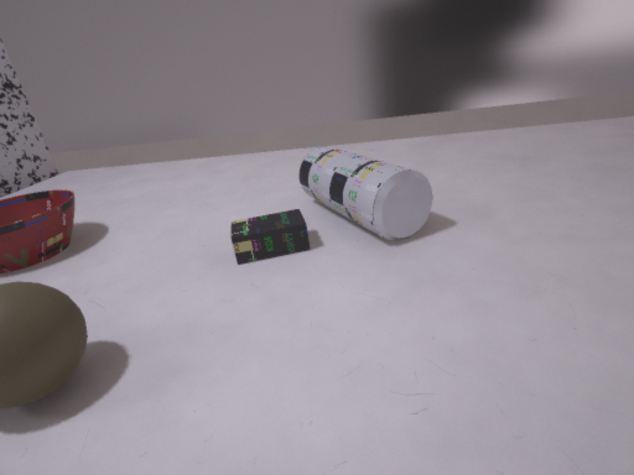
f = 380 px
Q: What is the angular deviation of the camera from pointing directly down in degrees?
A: 65 deg
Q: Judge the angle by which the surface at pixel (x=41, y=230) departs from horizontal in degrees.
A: 68 deg
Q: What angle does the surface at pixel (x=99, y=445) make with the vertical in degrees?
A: 90 deg
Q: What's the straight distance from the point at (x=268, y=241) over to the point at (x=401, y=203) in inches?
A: 3.9 inches
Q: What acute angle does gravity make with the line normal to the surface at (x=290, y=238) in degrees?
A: 90 deg
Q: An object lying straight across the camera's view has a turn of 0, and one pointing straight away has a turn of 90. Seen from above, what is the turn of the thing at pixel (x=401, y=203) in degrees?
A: 63 deg
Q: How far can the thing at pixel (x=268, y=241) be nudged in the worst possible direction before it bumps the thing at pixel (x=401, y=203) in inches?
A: 1.2 inches
